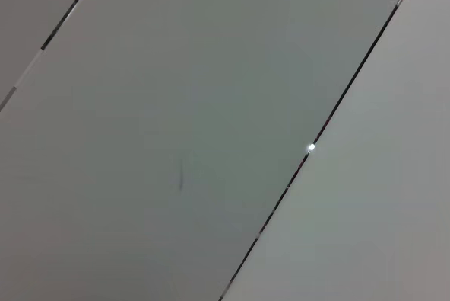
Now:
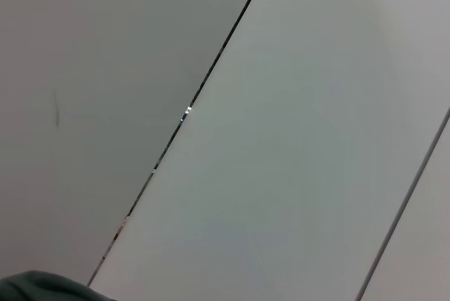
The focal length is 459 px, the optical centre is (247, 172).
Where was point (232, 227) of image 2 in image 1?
[351, 294]
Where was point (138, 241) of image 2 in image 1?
[248, 297]
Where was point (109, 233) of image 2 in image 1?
[220, 287]
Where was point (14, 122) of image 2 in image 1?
[144, 181]
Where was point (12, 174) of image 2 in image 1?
[139, 230]
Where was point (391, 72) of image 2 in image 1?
out of view
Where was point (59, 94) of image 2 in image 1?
[183, 155]
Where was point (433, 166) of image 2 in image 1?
out of view
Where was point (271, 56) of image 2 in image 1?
[387, 116]
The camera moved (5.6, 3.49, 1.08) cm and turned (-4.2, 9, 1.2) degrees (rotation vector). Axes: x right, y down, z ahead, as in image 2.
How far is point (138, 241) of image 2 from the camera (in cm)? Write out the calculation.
Match in image 1: (248, 297)
Lens distortion: small
Without the rotation = (248, 297) rotated by (4.2, -9, -1.2) degrees = (178, 263)
Parallax in x = 178 - 138 = 40 px
Pixels from centre = 178 - 247 = -69 px
Depth = (focal length × move right - pixels from centre × move ahead) / parallax = (459 × 5.6 - (-69) × 1.08) / 40 = (2570.4 - (-74.52)) / 40 = 2644.92 / 40 = 66.1 cm
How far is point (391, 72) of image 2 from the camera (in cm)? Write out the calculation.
Match in image 1: out of view, so can't triangulate
Depth ≈ 50.7 cm
